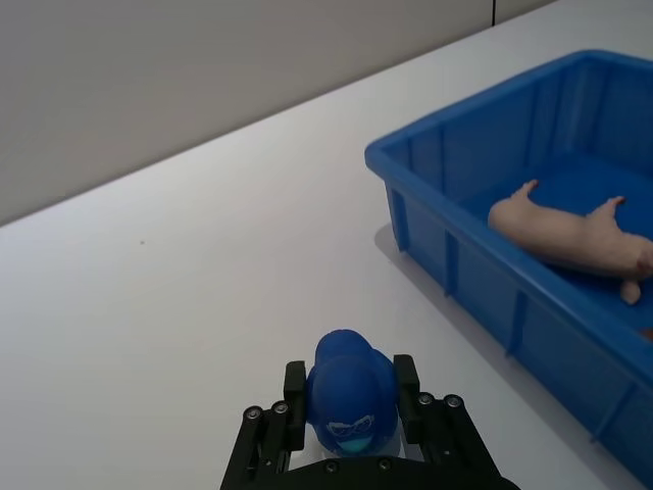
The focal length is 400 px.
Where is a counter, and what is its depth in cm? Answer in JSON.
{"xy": [184, 286], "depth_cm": 27.4}
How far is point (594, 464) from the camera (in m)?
0.154
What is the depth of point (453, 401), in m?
0.147
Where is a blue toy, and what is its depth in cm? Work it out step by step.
Pixel: (351, 397)
Edges: (307, 393), (398, 393)
Size in the image = 398 - 307 = 91 px
Real size: about 3.5 cm
Depth = focal length * real size / size in the image = 400 * 3.5 / 91 = 15.4 cm
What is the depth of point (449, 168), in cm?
24.6
